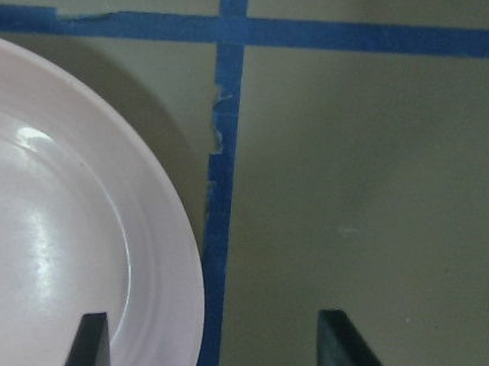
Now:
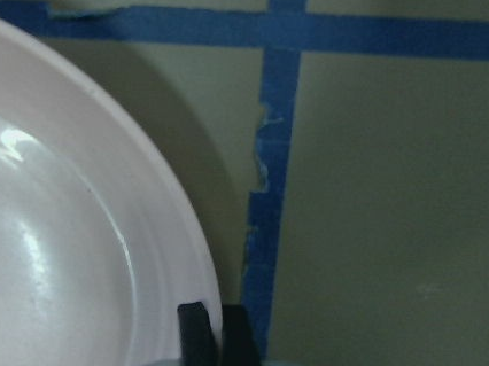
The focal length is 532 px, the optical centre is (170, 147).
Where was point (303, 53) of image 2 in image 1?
[246, 46]
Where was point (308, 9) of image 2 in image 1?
[248, 14]
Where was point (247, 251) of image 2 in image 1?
[208, 202]
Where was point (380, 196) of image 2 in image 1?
[307, 156]
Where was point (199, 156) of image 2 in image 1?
[170, 126]
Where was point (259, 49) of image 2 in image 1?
[214, 44]
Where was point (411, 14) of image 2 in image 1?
[322, 18]
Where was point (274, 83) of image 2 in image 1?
[225, 69]
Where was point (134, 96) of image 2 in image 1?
[121, 80]
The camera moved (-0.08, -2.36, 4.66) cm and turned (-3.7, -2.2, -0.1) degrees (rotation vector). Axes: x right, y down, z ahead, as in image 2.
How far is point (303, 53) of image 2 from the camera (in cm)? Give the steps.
In image 1: (246, 46)
Lens distortion: small
Without the rotation = (246, 46) rotated by (3.7, 2.2, 0.1) degrees = (268, 9)
Shift in y = 9 - 53 = -44 px
Pixels from centre = 9 - 147 = -138 px
Depth = (focal length × move down - pixels from centre × move ahead) / shift = (532 × (-2.36) - (-138) × 4.66) / (-44) = (-1255.52 - (-643.08)) / (-44) = -612.44 / (-44) = 13.9 cm
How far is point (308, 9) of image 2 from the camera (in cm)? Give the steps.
In image 1: (248, 14)
Lens distortion: small
Without the rotation = (248, 14) rotated by (3.7, 2.2, 0.1) degrees = (271, -24)
Shift in x = 271 - 308 = -37 px
Pixels from centre = 271 - 170 = 101 px
Depth = (focal length × move right - pixels from centre × move ahead) / shift = (532 × (-0.08) - 101 × 4.66) / (-37) = (-42.56 - 470.66) / (-37) = -513.22 / (-37) = 13.9 cm
